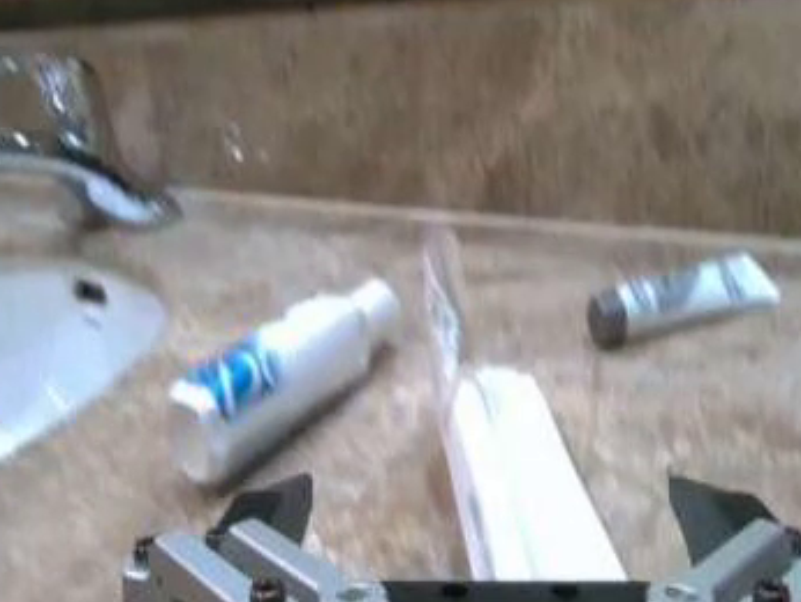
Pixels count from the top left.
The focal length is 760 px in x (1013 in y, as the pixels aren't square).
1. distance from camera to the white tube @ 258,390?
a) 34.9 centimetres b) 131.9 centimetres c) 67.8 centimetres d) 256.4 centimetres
a
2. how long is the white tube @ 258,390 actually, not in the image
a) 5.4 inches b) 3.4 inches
a
